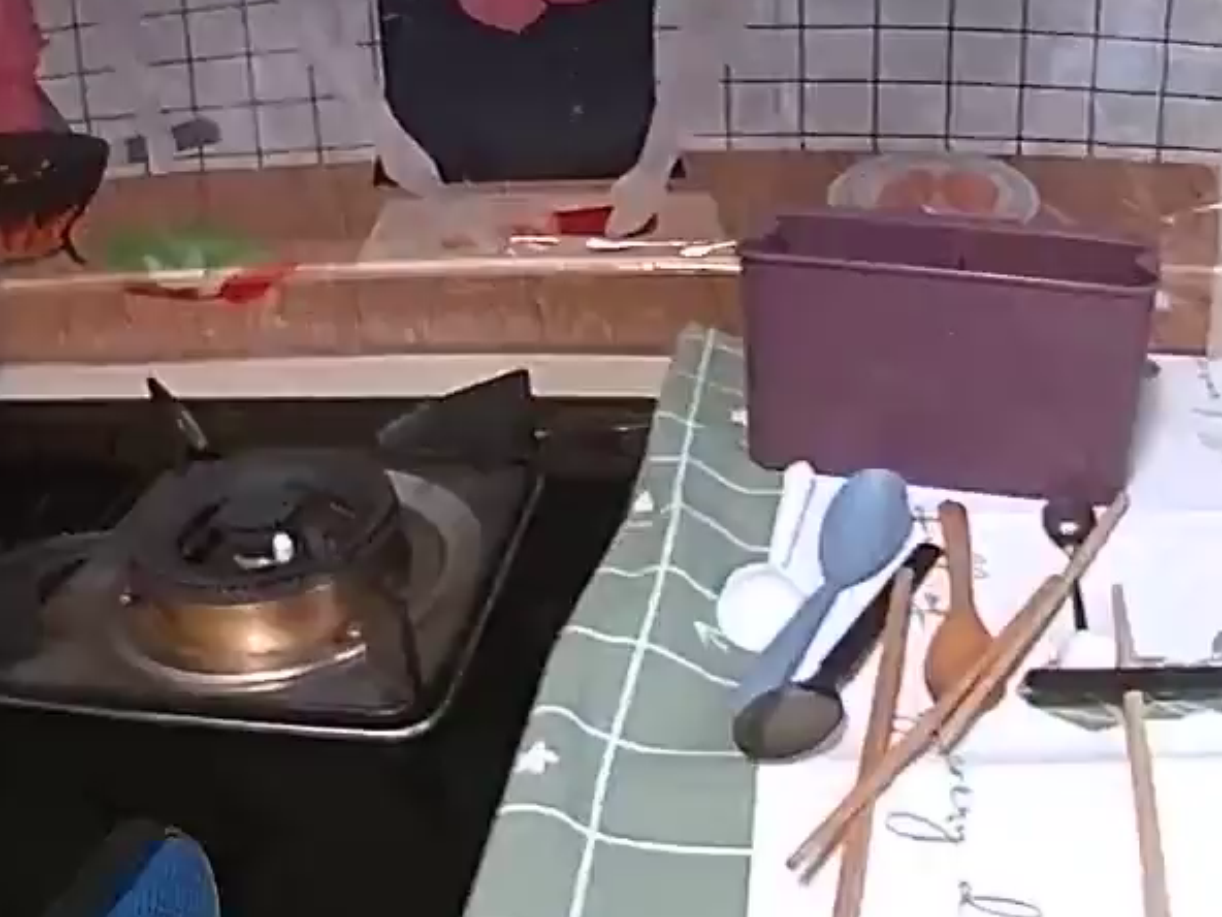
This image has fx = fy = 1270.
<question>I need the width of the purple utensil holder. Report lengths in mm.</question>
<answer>Roughly 179 mm.</answer>
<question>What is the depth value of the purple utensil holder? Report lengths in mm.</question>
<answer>Roughly 552 mm.</answer>
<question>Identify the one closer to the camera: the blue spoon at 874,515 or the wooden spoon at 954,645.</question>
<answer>The wooden spoon.</answer>
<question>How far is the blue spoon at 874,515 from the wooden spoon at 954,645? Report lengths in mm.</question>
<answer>Roughly 90 mm.</answer>
